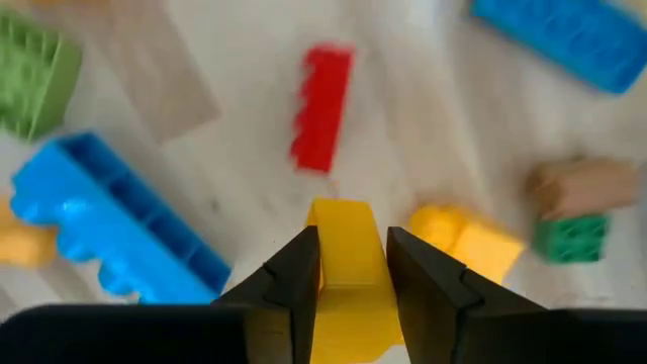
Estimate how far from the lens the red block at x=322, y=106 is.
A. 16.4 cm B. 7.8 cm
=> A.
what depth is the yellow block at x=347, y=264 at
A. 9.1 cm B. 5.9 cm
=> A.
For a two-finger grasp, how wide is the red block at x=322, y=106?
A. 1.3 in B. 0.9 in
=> B.
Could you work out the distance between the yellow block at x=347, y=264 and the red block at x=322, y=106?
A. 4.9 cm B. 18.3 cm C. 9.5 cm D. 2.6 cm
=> C.
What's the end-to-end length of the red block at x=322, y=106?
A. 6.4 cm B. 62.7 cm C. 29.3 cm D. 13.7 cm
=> A.
